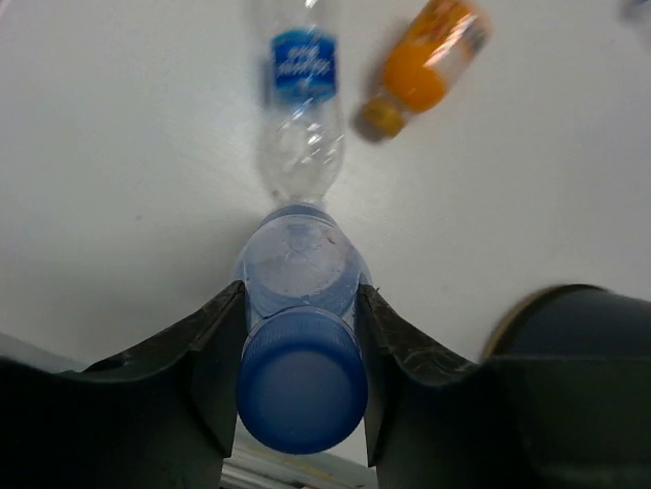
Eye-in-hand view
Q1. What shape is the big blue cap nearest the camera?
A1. The blue cap is round, like a short cylinder with a flat top.

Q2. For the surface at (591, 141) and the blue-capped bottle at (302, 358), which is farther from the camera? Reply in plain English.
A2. In terms of distance to the camera, between the surface at (591, 141) and the blue-capped bottle at (302, 358) the larger belongs to the surface at (591, 141).

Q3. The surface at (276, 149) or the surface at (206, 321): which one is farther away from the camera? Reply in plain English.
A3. Of the surface at (276, 149) and the surface at (206, 321), the one with the larger depth is the surface at (276, 149).

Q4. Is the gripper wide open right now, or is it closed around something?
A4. Closed around something

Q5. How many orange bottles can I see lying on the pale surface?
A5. Just one

